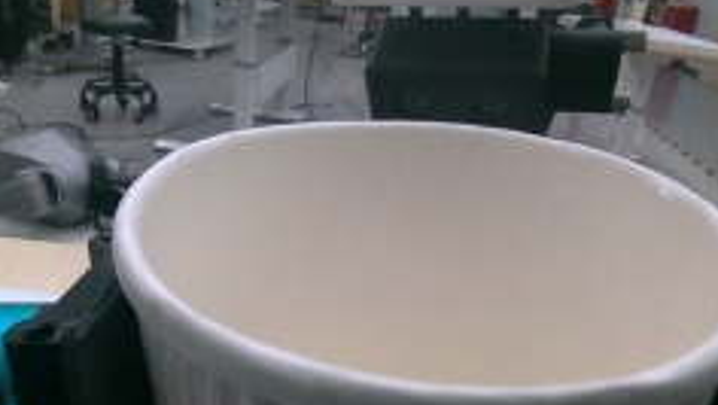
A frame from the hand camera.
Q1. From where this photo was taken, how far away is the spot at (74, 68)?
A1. 3.65 metres

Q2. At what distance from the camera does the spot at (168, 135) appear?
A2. 2.95 metres

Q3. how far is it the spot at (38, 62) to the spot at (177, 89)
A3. 0.74 metres

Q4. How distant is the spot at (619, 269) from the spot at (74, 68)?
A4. 3.96 metres

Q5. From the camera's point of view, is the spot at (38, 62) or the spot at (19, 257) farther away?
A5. the spot at (38, 62)

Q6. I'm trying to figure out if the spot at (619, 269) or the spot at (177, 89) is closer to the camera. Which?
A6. the spot at (619, 269)

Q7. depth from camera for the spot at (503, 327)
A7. 0.11 metres

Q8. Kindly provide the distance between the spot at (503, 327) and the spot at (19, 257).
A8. 0.51 metres

